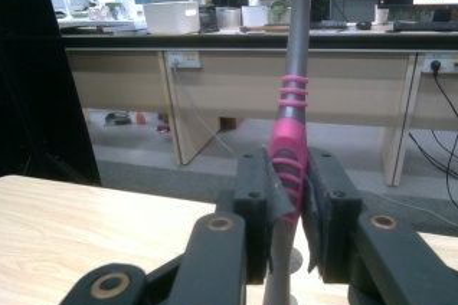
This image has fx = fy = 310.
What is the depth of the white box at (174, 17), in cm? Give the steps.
Actual span ≈ 24.7 cm
Endpoints: (146, 17), (198, 17)
Span in the image = 198 - 146 = 52 px
Distance from the camera = focal length * actual span / span in the image = 310 * 24.7 / 52 = 147.2 cm
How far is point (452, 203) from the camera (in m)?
1.462
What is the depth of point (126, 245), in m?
0.396
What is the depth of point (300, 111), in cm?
10.6
